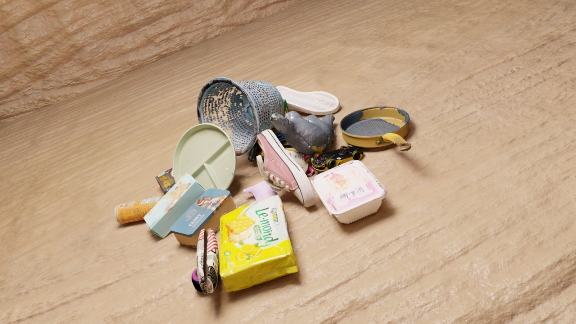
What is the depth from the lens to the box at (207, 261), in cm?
86.9
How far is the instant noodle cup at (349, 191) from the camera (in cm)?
97.1
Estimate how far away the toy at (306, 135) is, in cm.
116.5
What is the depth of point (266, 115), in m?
1.34
